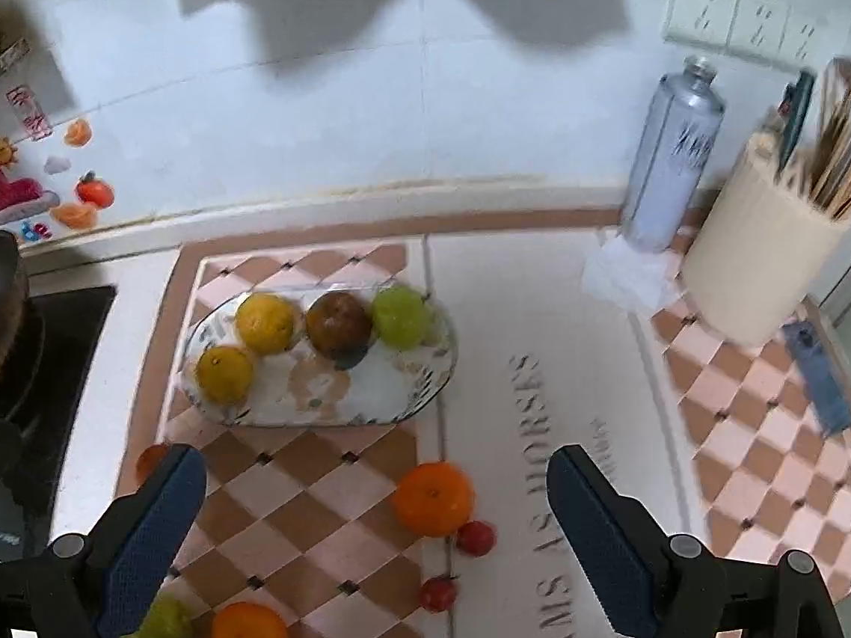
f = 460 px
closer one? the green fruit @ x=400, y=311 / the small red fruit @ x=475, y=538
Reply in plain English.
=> In the comparison between the green fruit @ x=400, y=311 and the small red fruit @ x=475, y=538, the closer to the camera is the small red fruit.
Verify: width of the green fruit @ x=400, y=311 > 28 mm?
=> yes
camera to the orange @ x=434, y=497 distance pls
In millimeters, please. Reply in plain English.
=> In this image, the depth of the orange @ x=434, y=497 is roughly 340 mm.
